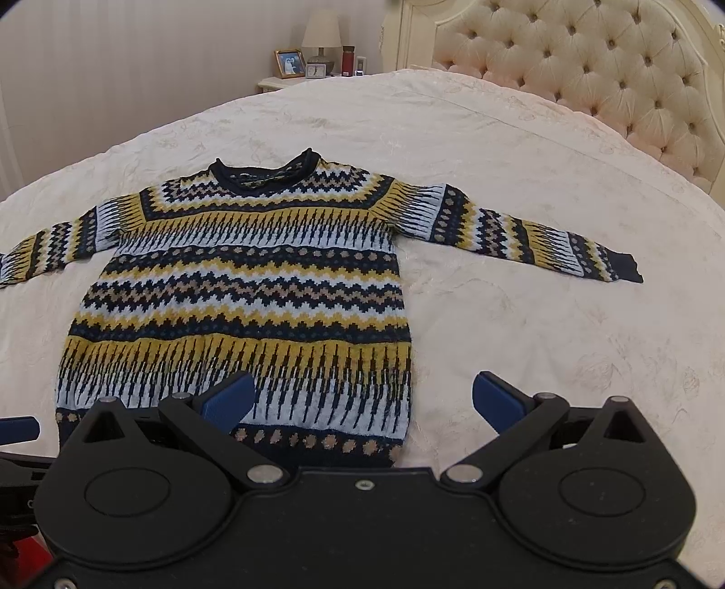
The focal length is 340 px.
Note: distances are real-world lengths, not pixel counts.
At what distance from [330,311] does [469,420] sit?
142 millimetres

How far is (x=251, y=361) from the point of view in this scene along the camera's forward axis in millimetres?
233

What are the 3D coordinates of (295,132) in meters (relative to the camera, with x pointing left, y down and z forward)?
(0.154, -0.355, 0.626)

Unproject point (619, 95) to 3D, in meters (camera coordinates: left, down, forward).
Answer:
(-0.851, -0.708, 0.742)

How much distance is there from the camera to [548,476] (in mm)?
52

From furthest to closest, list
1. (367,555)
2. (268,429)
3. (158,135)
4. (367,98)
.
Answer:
(367,98)
(158,135)
(268,429)
(367,555)

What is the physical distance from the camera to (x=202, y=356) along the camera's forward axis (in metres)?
0.228

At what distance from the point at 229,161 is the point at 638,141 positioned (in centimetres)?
124.6

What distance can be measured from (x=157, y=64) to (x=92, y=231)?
1.204 meters

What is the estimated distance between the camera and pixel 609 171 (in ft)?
2.136

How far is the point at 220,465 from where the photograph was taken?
0.193 ft

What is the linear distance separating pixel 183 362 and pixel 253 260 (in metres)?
0.128

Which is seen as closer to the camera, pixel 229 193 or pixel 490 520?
pixel 490 520

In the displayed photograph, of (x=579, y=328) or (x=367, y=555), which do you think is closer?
(x=367, y=555)

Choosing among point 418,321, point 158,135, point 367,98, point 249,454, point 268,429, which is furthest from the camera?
point 367,98

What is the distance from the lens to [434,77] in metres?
0.909

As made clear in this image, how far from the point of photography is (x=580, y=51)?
28.53 inches

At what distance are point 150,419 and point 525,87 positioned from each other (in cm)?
126.8

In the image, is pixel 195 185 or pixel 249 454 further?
pixel 195 185

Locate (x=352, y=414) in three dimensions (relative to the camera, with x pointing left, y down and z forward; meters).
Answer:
(0.012, 0.074, 0.218)

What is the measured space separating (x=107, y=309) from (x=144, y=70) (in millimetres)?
1339

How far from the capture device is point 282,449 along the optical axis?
0.630 ft

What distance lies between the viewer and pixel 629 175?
65.1cm
